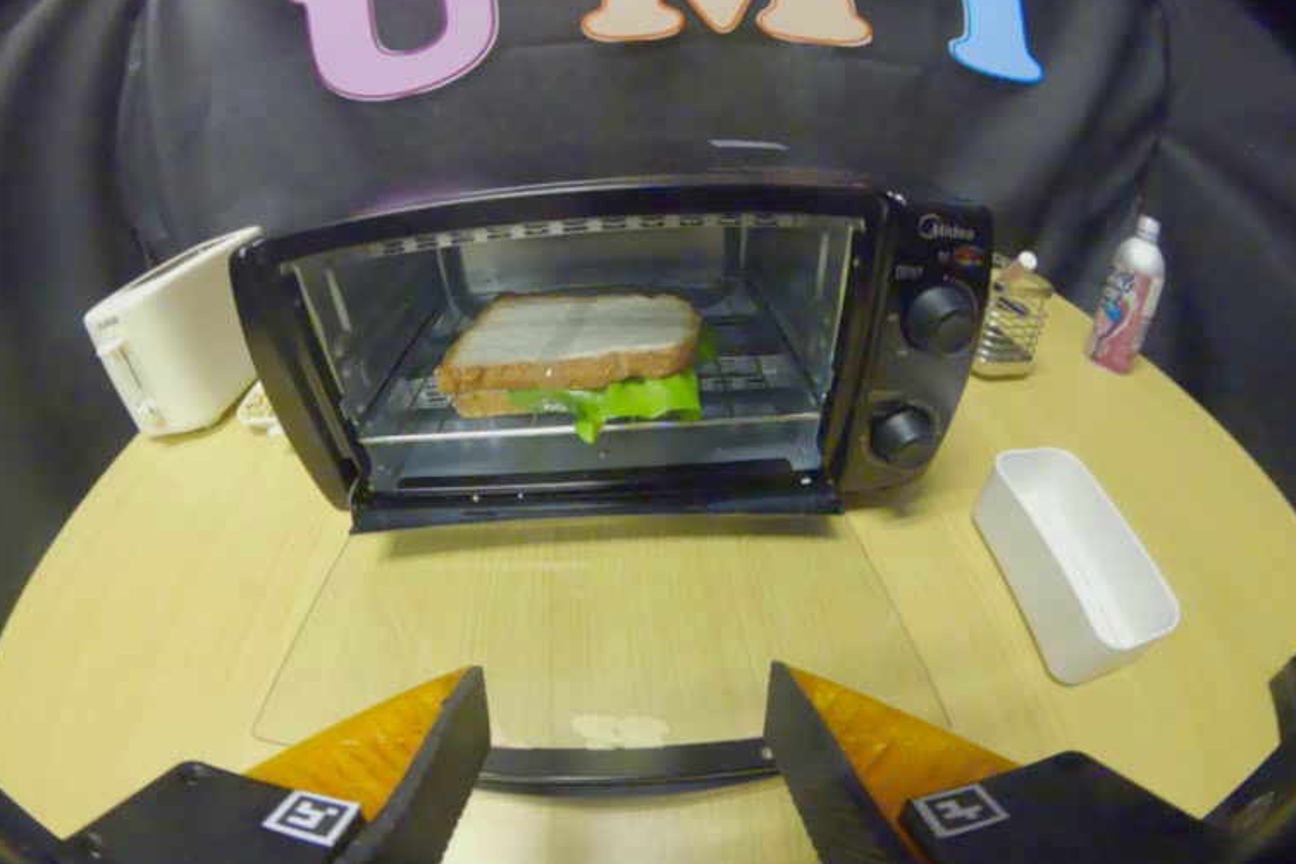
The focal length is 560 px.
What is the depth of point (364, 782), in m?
0.08
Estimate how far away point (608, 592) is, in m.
0.26
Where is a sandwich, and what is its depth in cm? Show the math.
Position in the image: (591, 358)
Edges: (438, 369), (694, 369)
Apparent size = 694 - 438 = 256 px
True size ≈ 11.9 cm
Distance = focal length × true size / apparent size = 560 × 11.9 / 256 = 26.0 cm
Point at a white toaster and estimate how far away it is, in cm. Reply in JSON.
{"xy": [162, 324], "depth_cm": 32.0}
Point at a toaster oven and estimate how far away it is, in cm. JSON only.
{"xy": [826, 272], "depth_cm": 23.5}
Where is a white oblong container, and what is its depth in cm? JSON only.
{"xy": [1033, 522], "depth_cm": 22.8}
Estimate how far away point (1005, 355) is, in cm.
40.2
